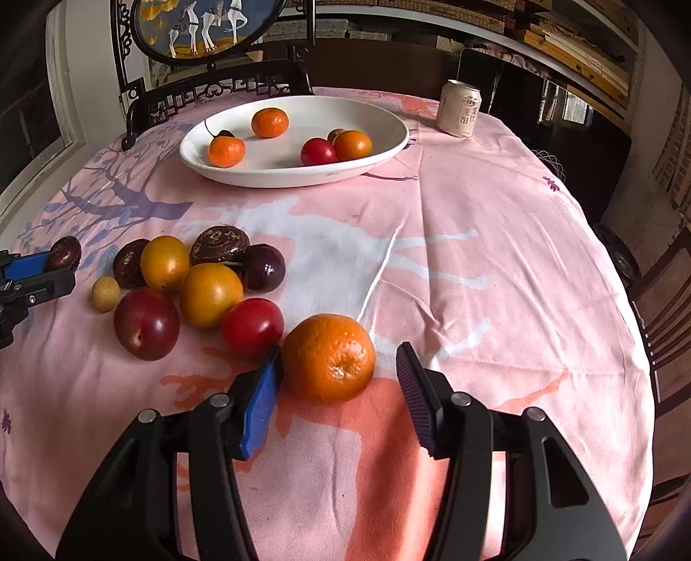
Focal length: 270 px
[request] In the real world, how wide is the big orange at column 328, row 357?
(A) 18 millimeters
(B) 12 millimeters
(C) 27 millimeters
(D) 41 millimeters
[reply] D
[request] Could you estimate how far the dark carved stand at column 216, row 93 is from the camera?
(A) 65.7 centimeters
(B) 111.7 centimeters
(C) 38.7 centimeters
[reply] C
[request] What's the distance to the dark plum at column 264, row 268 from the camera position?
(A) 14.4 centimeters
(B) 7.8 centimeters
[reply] A
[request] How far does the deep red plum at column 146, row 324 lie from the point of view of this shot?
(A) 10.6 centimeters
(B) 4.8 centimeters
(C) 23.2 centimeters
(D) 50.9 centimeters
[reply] A
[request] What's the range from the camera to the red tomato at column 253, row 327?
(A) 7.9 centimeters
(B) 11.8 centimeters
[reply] B
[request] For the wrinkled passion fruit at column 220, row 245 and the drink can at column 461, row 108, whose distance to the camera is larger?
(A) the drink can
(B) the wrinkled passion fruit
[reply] A
